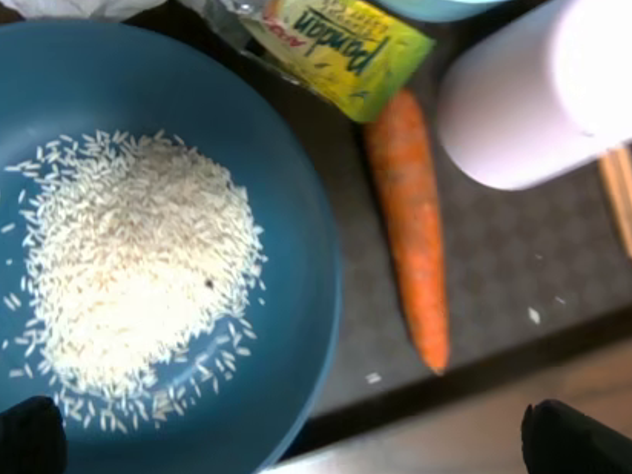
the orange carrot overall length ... 12.8 cm.
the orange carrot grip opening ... 2.4 cm.
